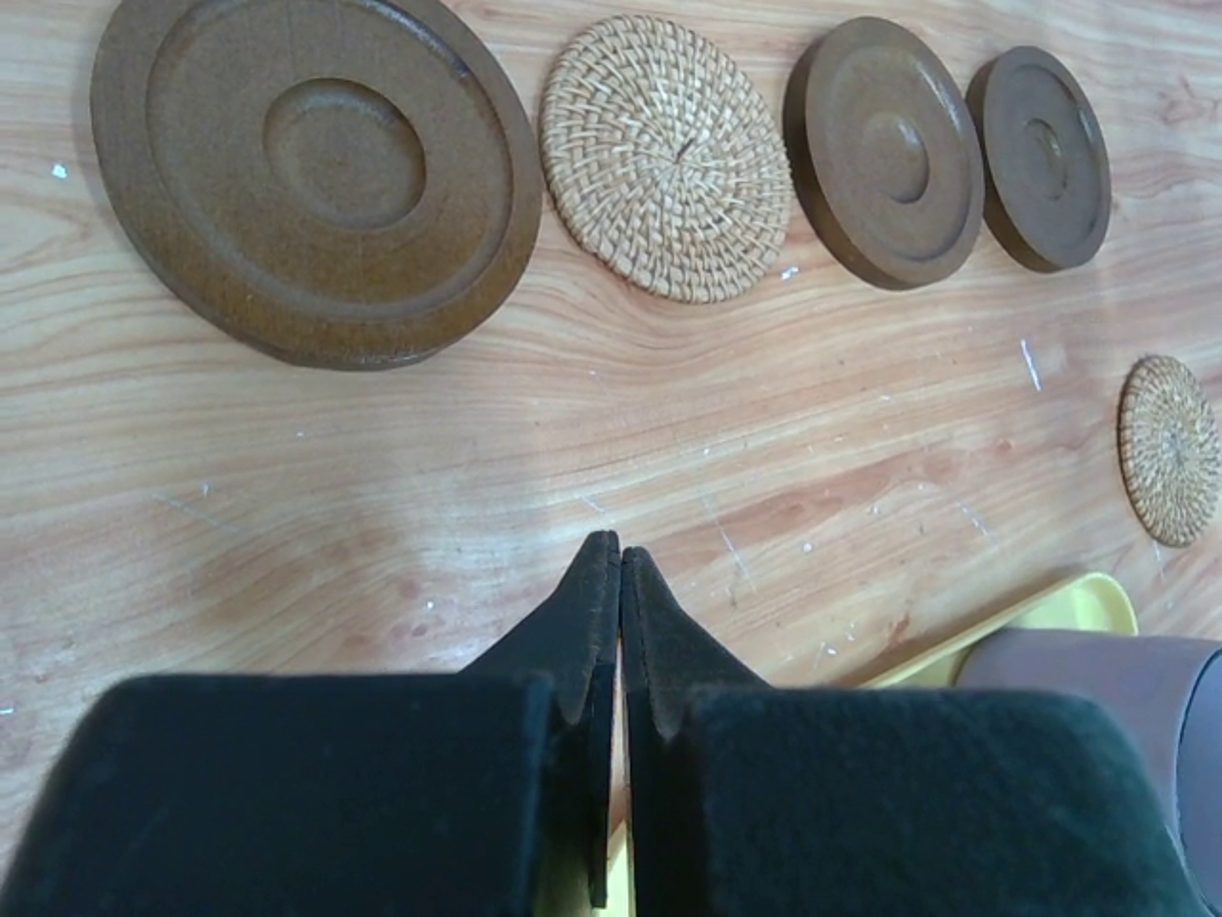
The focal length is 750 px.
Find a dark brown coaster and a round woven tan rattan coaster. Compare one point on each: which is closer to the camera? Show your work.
Dark brown coaster: pixel (1041, 138), depth ≈ 36.4 cm
Round woven tan rattan coaster: pixel (663, 151), depth ≈ 24.8 cm
Depths: 24.8 < 36.4
Answer: round woven tan rattan coaster
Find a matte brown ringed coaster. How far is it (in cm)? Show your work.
Location: (319, 167)
Edge pixels: (105, 184), (541, 184)
Size in pixels = 541 - 105 = 436 px
Actual size ≈ 10.8 cm
Distance from the camera = focal length × actual size / size in pixels = 750 × 10.8 / 436 = 18.6 cm
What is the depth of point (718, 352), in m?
0.260
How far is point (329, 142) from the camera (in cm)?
19.2
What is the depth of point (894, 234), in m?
0.299
